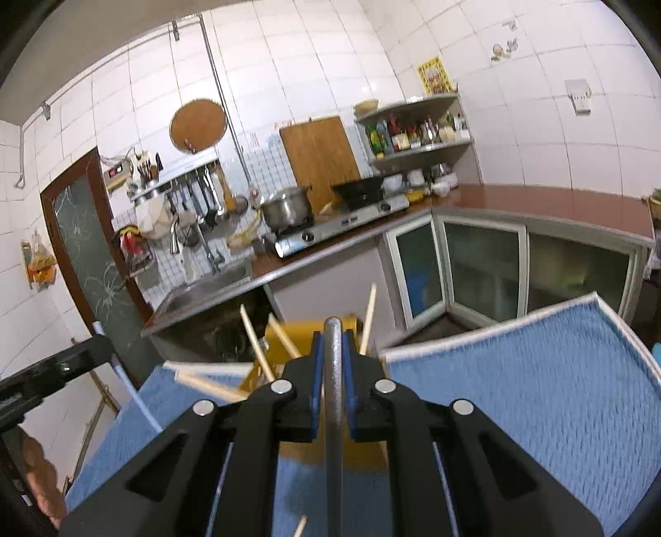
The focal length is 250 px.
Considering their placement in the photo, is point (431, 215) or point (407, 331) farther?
point (407, 331)

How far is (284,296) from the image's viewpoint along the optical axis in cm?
111.7

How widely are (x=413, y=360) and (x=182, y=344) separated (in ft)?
3.573

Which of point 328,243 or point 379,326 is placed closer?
point 328,243

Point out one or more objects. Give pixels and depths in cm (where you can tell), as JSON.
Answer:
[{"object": "stove", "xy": [339, 227], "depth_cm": 115.3}, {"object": "grey metal handle", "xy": [333, 372], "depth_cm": 9.9}, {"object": "kitchen counter", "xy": [558, 203]}]

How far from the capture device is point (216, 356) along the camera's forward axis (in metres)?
1.460

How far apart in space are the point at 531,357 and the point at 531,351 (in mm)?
12

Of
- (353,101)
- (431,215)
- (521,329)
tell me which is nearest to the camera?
(521,329)

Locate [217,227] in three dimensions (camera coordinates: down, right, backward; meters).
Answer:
(-0.261, -0.677, -1.391)

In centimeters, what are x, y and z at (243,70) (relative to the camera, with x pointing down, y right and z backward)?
(-133.1, -58.0, -121.0)

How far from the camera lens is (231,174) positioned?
1.369 meters

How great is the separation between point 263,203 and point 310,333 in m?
1.048

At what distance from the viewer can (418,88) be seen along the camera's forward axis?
1465 mm

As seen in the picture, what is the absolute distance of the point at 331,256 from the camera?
1163 mm

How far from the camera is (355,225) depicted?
3.861 feet

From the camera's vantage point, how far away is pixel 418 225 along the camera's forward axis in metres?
1.227

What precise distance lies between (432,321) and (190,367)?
141.3 cm

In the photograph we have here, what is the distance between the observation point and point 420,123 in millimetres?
1452
